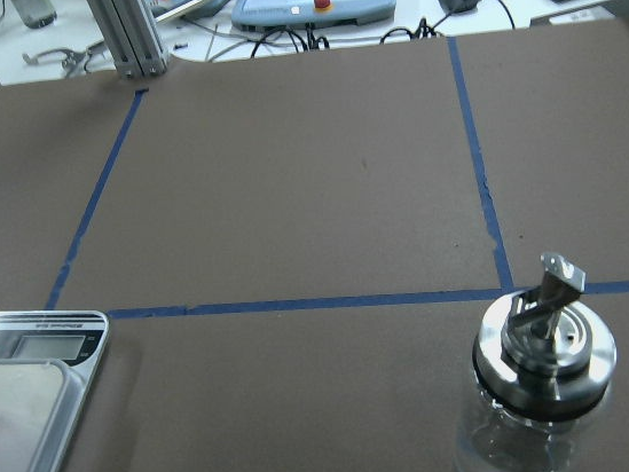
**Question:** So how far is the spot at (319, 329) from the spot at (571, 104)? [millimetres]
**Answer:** Roughly 368 millimeters in a straight line.

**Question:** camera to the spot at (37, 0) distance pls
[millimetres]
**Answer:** About 1099 millimeters from the camera.

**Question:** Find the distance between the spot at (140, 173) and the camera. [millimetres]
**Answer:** That's 581 millimeters.

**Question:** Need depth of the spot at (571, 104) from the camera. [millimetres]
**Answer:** 555 millimeters.

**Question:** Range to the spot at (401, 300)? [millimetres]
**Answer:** 424 millimeters.

